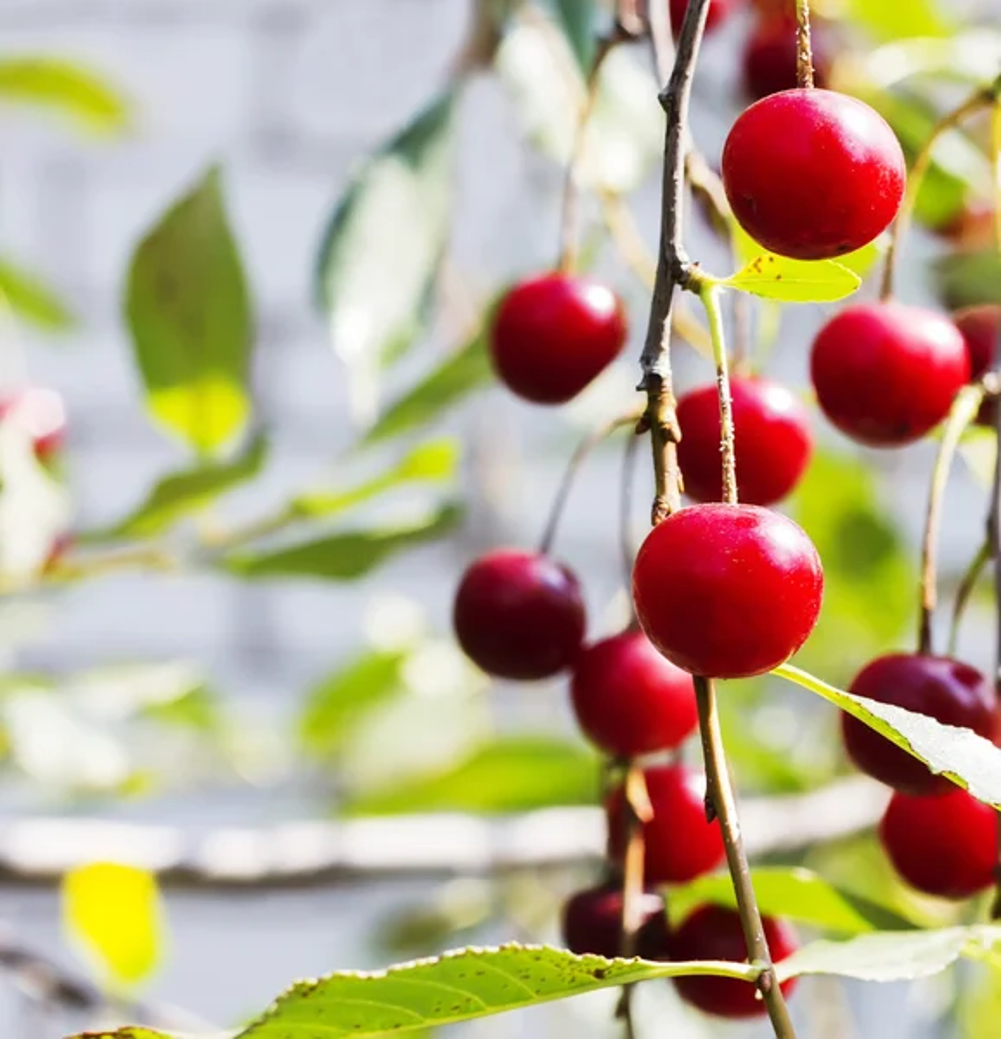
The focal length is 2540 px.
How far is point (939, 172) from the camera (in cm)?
40.5
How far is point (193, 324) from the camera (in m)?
0.430
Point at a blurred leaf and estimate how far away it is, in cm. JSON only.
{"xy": [388, 241], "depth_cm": 38.8}
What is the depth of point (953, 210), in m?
0.412
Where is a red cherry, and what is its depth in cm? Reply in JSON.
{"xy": [728, 589], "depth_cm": 26.6}
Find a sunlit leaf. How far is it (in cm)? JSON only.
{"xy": [193, 321], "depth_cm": 42.9}
